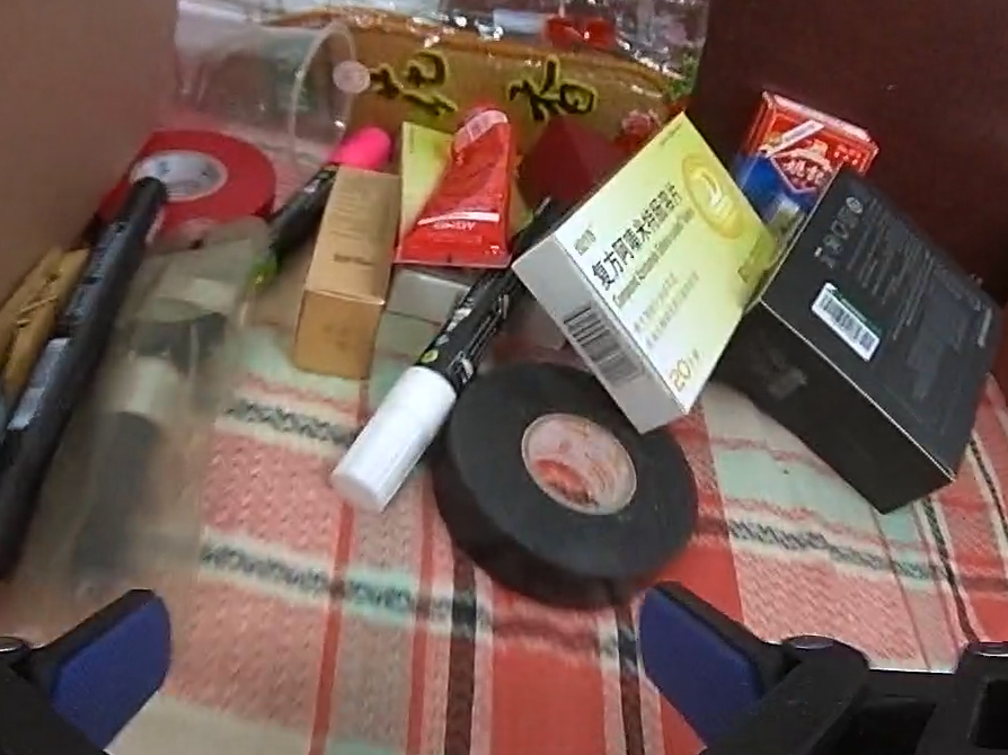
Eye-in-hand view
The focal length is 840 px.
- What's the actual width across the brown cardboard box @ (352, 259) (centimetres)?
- 2.4 cm
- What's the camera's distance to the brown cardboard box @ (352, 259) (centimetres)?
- 25.6 cm
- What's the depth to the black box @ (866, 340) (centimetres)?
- 26.9 cm
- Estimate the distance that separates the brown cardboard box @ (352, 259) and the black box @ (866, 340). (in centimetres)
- 18.2 cm
